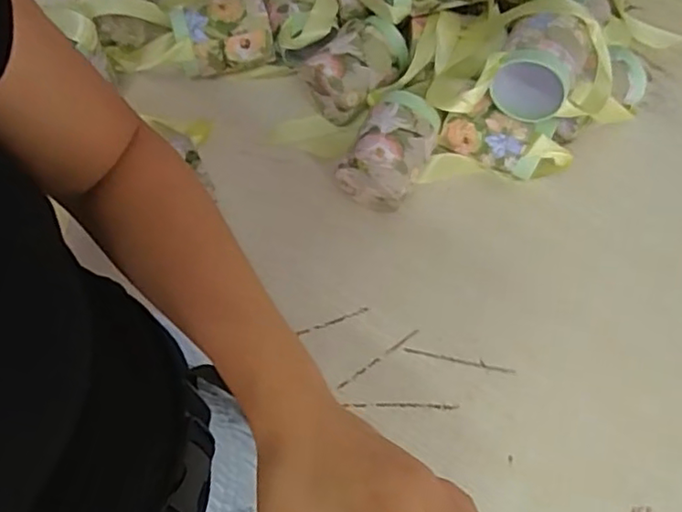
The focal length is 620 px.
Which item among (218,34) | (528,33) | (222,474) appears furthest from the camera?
(218,34)

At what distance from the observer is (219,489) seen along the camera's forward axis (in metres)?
0.405

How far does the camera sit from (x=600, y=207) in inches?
24.21

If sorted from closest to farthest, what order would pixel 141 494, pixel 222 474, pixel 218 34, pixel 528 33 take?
pixel 141 494 → pixel 222 474 → pixel 528 33 → pixel 218 34

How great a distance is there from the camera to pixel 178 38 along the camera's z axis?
612 millimetres

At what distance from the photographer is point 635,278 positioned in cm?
59.3

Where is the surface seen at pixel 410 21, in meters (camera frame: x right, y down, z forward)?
(0.069, -0.235, 0.618)

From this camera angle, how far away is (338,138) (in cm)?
66.2

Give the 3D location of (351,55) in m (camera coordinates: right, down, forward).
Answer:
(0.010, -0.197, 0.604)

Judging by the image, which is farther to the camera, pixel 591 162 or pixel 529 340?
pixel 591 162

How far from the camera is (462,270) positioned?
0.594 metres

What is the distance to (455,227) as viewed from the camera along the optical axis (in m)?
0.611

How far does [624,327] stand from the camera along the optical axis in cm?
57.5

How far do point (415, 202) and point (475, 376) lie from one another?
181 mm

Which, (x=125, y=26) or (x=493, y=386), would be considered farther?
(x=125, y=26)

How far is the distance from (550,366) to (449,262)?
13.2 cm

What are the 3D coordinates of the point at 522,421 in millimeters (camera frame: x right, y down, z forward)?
(158, 144, 536)

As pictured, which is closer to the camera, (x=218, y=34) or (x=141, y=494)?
(x=141, y=494)

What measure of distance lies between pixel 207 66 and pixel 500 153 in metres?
0.309

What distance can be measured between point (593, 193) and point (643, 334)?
0.477 feet

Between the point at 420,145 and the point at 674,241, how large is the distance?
27.3cm

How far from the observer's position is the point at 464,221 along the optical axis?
61.3cm
